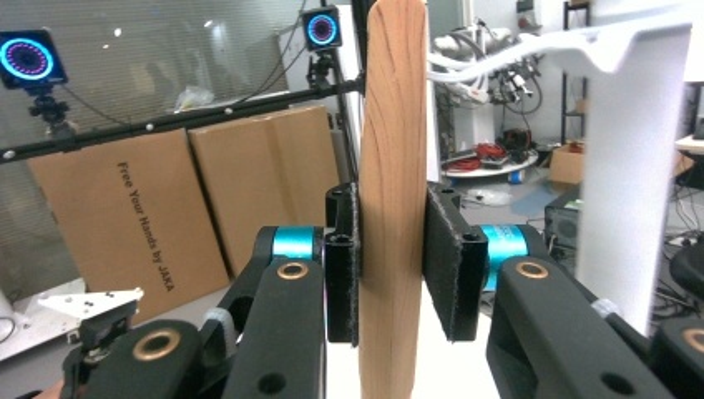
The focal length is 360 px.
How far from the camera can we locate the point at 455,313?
7.9 cm

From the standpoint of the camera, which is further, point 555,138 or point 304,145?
point 555,138

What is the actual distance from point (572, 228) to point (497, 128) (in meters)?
2.162

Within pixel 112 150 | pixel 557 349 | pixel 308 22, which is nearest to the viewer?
pixel 557 349

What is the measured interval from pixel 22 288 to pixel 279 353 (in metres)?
2.780

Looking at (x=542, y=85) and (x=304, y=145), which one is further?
(x=542, y=85)

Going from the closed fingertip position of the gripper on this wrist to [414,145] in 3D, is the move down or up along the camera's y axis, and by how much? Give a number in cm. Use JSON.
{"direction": "up", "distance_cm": 2.0}

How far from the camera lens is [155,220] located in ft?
5.911

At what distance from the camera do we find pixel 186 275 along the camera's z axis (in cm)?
195.0

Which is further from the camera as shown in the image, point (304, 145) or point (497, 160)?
point (497, 160)

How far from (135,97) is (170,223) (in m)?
0.870

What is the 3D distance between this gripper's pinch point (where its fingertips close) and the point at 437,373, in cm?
47.3

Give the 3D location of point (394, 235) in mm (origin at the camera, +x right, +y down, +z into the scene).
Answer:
(11, 9, 94)

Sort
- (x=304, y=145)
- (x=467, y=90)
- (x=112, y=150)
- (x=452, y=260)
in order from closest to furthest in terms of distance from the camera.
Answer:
1. (x=452, y=260)
2. (x=112, y=150)
3. (x=304, y=145)
4. (x=467, y=90)

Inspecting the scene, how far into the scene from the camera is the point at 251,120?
1.941 metres

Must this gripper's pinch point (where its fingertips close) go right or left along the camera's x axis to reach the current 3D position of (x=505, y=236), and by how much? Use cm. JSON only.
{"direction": "right", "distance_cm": 2.5}

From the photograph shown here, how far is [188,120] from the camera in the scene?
45.69 inches

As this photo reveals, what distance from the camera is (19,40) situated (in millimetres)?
839

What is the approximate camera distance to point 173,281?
6.292 feet

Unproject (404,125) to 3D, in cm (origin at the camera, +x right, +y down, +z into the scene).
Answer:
(1.3, -1.8, 9.0)

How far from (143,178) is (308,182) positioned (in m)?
0.850

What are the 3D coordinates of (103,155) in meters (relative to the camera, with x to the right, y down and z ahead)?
(-1.123, -0.197, 1.622)

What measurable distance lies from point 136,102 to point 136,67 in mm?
201

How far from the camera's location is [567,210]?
61.85 inches

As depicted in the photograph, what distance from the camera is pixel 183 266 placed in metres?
1.933

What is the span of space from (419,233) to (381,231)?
11 mm

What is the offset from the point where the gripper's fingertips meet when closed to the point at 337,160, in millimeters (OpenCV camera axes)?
(-99, -257, 2250)
